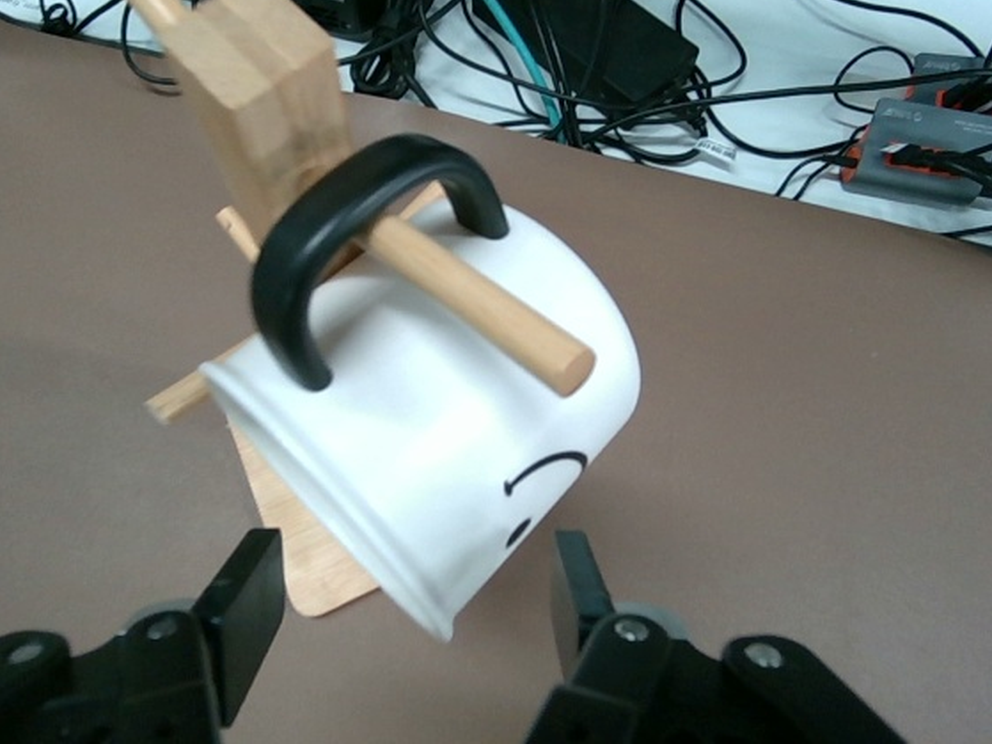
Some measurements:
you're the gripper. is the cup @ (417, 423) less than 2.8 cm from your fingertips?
no
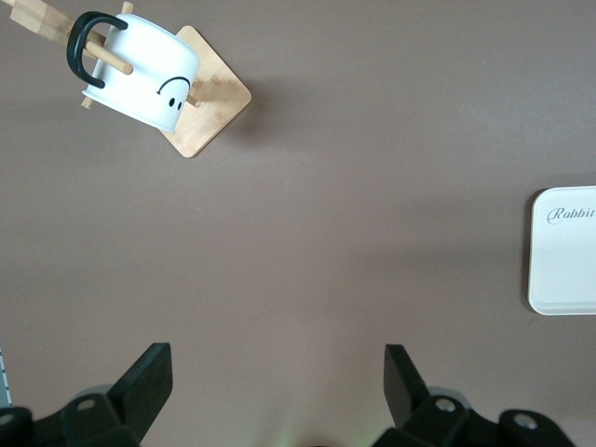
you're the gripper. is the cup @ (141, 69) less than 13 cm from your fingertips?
no
